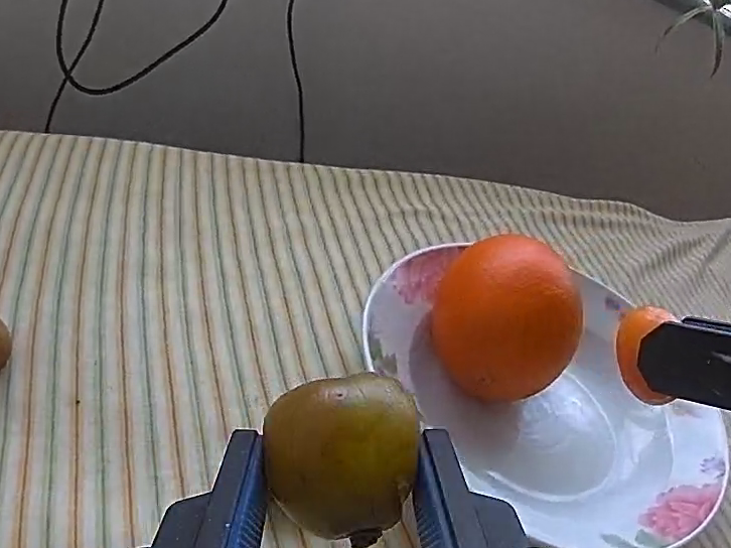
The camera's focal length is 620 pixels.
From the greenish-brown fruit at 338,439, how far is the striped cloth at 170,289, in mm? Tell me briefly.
Around 183 millimetres.
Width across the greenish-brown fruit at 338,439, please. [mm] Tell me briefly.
Approximately 28 millimetres.
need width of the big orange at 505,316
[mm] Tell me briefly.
Approximately 62 millimetres.
